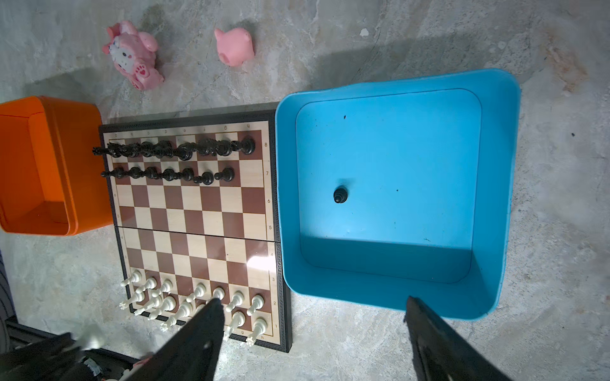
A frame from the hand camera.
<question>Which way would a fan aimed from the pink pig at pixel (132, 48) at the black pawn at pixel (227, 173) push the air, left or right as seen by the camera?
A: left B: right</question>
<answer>B</answer>
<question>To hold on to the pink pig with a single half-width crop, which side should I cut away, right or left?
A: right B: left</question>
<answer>A</answer>
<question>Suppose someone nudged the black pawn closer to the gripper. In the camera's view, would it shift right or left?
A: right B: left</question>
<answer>A</answer>
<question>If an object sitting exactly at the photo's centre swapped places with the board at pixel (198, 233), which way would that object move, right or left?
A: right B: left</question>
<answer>B</answer>
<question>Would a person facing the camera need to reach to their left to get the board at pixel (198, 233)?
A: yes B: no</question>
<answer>B</answer>
